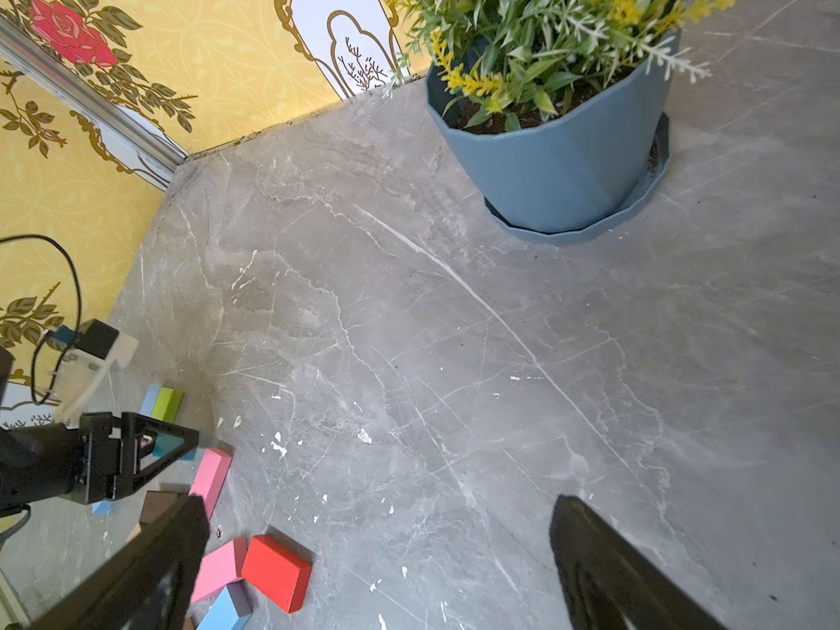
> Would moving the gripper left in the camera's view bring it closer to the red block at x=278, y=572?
Yes
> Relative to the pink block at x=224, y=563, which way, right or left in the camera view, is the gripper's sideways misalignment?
Right
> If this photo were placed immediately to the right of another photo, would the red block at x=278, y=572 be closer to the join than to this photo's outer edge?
Yes
